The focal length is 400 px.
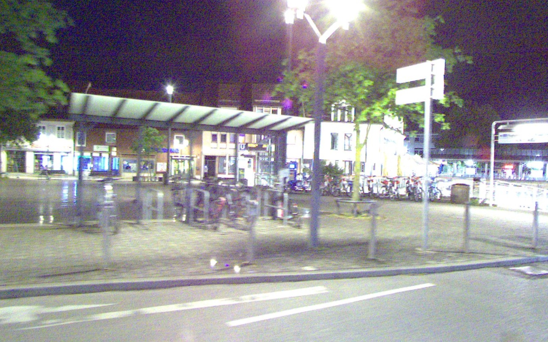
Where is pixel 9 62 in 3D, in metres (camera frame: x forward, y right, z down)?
(7.51, -5.07, -2.01)

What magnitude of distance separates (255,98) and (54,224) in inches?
1614

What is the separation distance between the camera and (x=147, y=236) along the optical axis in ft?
23.4

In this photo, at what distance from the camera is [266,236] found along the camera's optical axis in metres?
7.64

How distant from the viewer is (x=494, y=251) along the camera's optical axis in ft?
23.0

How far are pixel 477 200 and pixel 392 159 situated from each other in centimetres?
3278

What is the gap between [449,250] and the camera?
23.0 ft

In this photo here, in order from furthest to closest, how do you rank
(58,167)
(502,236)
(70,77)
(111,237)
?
(70,77)
(58,167)
(502,236)
(111,237)

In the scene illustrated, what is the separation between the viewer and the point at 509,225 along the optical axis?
10.7 meters

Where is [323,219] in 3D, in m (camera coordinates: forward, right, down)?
(10.33, 1.27, 1.22)

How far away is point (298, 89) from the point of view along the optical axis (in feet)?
40.2

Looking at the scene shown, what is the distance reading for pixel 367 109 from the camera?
11.0 metres

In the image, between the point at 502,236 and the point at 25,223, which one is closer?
the point at 25,223

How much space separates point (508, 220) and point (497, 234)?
3227mm

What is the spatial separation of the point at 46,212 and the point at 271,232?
20.6ft

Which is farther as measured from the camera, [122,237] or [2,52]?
[2,52]

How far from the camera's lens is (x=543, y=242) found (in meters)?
8.29

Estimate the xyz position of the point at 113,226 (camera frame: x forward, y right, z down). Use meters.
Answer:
(7.60, -3.10, 1.03)

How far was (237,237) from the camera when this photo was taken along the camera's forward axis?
24.7 ft

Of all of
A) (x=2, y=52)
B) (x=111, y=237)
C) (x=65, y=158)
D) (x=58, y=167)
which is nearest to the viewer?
(x=111, y=237)

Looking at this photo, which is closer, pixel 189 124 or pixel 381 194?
pixel 189 124

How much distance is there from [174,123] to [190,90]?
145 feet

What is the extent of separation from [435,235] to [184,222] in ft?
17.8
